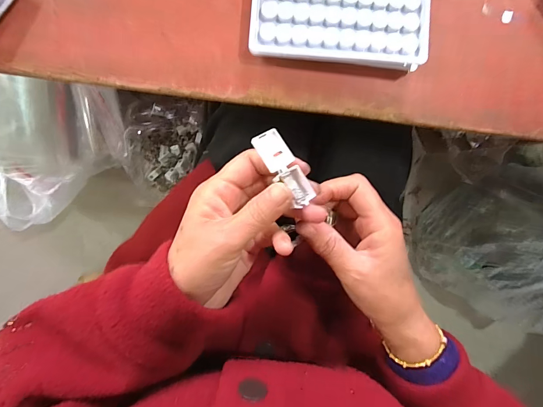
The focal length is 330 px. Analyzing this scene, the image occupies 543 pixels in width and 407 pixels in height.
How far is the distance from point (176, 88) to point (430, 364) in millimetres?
286

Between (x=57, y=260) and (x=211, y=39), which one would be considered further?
(x=57, y=260)

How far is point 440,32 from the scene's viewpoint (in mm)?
248

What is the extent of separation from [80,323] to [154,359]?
55mm

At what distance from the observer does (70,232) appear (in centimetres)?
88.2

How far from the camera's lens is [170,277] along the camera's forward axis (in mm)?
222

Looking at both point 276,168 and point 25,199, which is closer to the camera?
point 276,168

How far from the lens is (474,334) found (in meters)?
0.875

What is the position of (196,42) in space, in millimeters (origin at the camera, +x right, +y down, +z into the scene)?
(-57, -124, 243)

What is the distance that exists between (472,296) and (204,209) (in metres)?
0.755

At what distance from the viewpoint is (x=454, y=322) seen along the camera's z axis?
34.82 inches

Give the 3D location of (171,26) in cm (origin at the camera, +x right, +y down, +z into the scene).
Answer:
(-7.5, -13.5, 24.0)

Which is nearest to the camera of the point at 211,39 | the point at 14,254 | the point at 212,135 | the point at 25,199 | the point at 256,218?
the point at 256,218

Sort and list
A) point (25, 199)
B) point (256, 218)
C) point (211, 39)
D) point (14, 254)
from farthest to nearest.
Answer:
point (14, 254) → point (25, 199) → point (211, 39) → point (256, 218)

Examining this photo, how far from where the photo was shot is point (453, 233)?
0.740 meters

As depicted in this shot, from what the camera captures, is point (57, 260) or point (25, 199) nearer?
point (25, 199)

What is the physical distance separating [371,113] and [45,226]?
2.862 feet

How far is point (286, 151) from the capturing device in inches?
8.92

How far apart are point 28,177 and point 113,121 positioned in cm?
18.3

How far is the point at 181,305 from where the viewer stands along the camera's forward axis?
0.716 feet

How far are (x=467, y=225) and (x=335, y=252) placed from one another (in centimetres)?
60.7

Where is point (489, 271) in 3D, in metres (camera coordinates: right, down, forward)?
(0.447, 0.136, 0.677)

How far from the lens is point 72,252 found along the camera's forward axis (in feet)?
2.939
